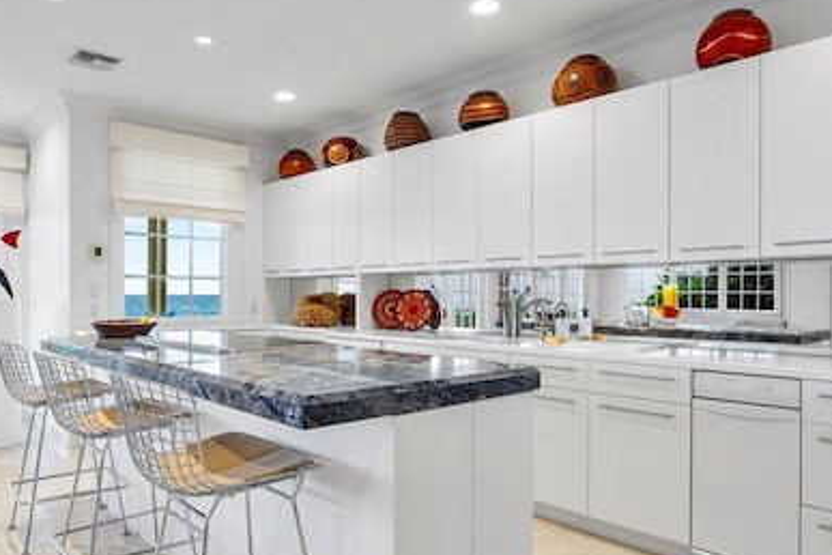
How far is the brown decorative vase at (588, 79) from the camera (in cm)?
341.4
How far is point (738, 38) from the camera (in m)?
2.836
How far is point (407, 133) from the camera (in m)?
4.527
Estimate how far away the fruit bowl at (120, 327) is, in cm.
325.6
